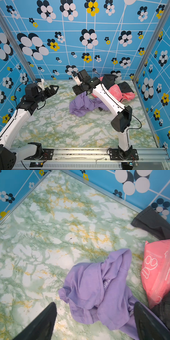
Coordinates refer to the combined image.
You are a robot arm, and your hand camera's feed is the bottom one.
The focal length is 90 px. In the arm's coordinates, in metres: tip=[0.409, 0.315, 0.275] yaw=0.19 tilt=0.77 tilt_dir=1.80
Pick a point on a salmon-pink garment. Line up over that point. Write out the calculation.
Salmon-pink garment: pixel (169, 261)
Going straight down, the gripper lands at: (95, 291)
Error right in the picture ≈ 0.228 m
Error up in the picture ≈ 0.082 m
Picture right, in the arm's axes = (cos(yaw), sin(yaw)) = (cos(0.19), sin(0.19)) = (0.982, 0.189)
Picture up, in the arm's axes = (-sin(yaw), cos(yaw)) = (-0.189, 0.982)
Move = error right × picture right + error up × picture up = 0.228 × (0.982, 0.189) + 0.082 × (-0.189, 0.982) = (0.208, 0.124) m
Goal = tip + move = (0.409, 0.315) + (0.208, 0.124) = (0.617, 0.439) m
Length of the move = √(0.208² + 0.124²) = 0.242 m
Lined up before moving (within 0.02 m)? 0.242 ≥ 0.02, so no
